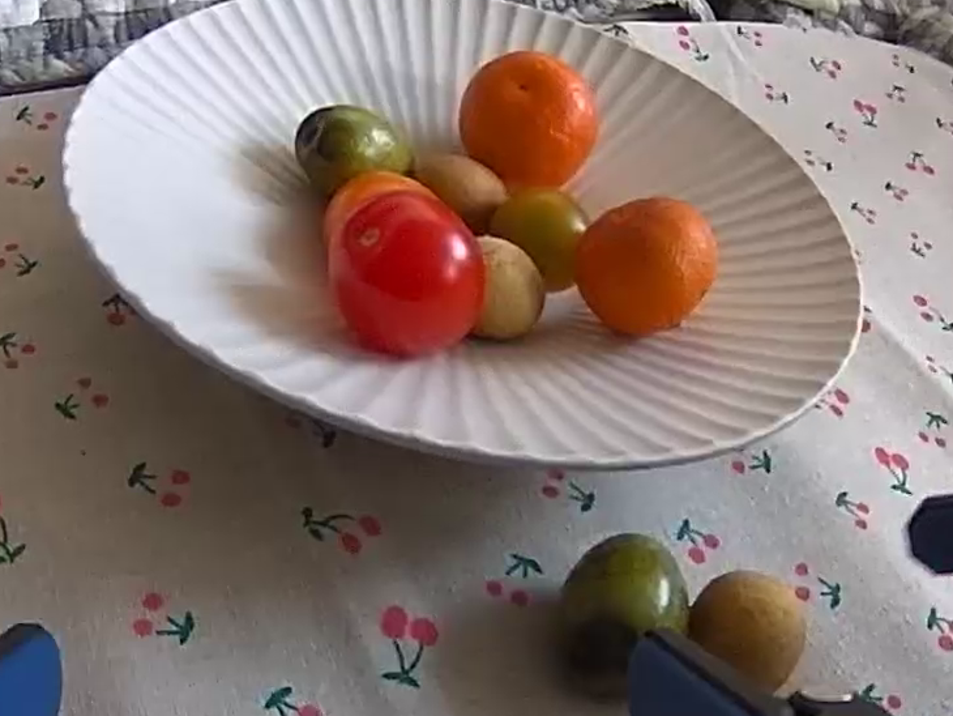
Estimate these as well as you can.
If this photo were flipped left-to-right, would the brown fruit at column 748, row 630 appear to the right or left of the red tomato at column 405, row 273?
left
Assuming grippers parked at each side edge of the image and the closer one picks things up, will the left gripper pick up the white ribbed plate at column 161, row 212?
yes
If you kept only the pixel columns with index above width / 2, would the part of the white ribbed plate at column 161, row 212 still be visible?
no
